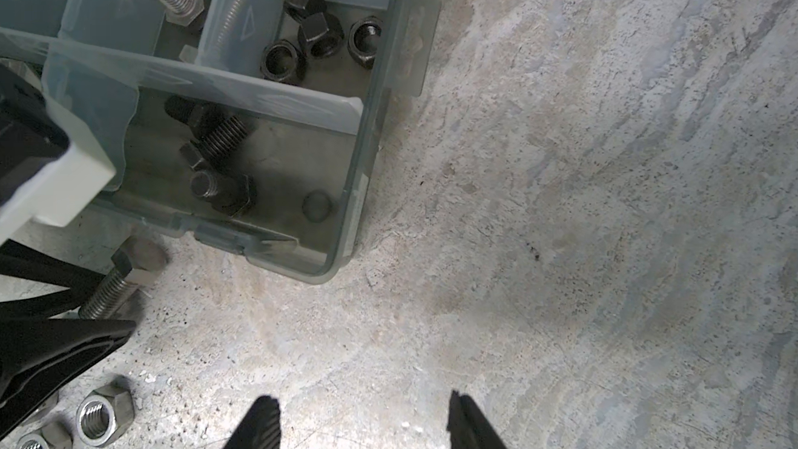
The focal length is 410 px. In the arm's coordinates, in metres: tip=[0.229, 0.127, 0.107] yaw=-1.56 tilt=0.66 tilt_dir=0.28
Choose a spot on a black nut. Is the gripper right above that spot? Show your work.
Black nut: at (321, 32)
Where the gripper would land: (397, 336)
Offset right in the image ≈ -0.031 m
Offset up in the image ≈ 0.135 m
Image right, in the arm's axes = (cos(yaw), sin(yaw)) = (cos(-1.56), sin(-1.56)) = (0.011, -1.000)
Image up, in the arm's axes = (-sin(yaw), cos(yaw)) = (1.000, 0.011)
Move = offset right · image right + offset up · image up = -0.031 · (0.011, -1.000) + 0.135 · (1.000, 0.011) = (0.135, 0.032) m
Target = tip + move = (0.229, 0.127) + (0.135, 0.032) = (0.364, 0.159) m
Distance to move = √(0.135² + 0.032²) = 0.139 m
Lined up (within 0.02 m)? 0.139 ≥ 0.02, so no
